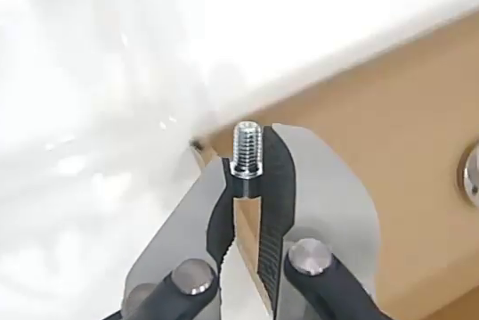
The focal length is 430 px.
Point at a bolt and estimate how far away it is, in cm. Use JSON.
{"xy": [247, 159], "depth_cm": 11.9}
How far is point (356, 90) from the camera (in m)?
0.29
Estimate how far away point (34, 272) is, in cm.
25.8
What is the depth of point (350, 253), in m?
0.09
